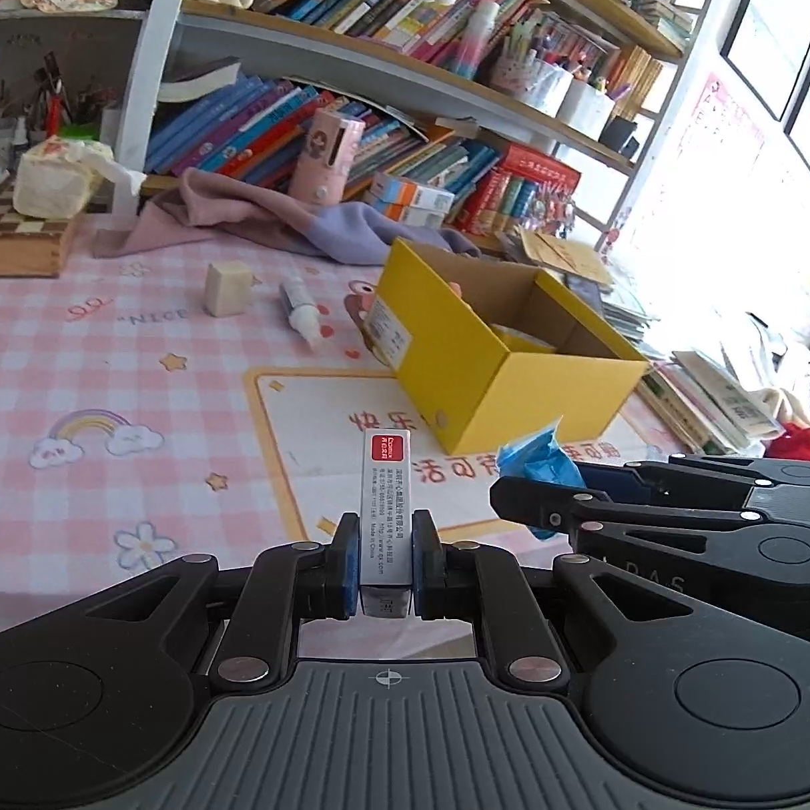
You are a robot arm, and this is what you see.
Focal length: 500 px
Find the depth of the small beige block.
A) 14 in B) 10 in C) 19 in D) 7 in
C
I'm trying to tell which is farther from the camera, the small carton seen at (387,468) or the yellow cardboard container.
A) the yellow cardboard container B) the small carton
A
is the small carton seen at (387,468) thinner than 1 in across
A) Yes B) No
A
